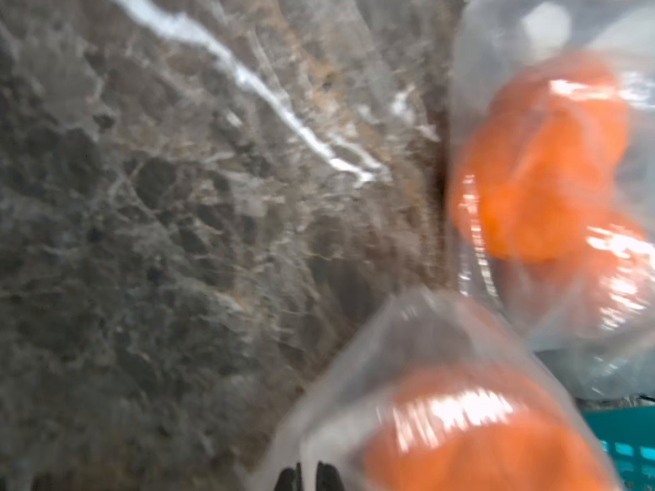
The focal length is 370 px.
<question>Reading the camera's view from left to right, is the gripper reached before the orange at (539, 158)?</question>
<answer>yes</answer>
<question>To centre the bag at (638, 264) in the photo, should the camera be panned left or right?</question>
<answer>right</answer>
